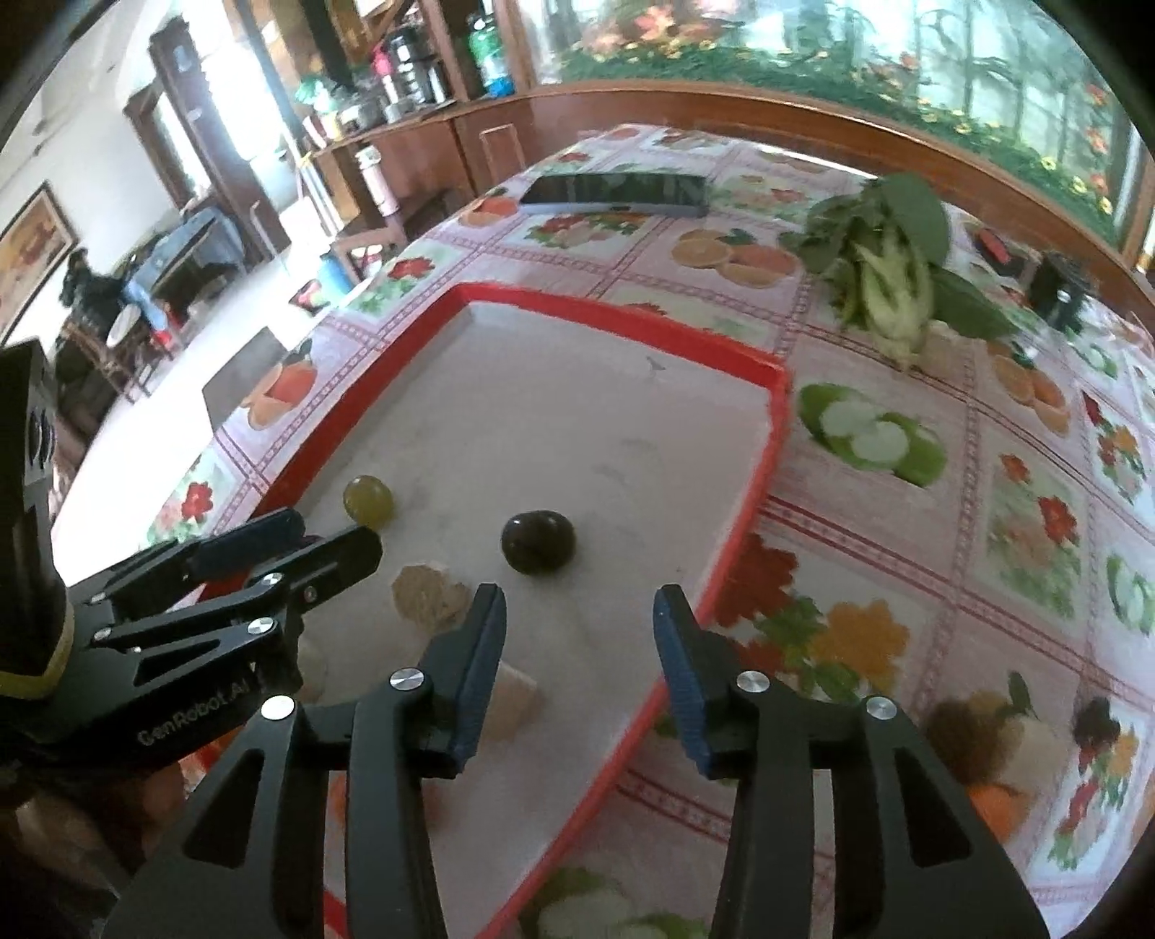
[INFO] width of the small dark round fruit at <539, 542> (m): 0.028
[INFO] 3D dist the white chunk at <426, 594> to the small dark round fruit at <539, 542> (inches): 1.8
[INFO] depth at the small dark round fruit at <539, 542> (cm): 16.0
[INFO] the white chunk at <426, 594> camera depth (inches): 6.0
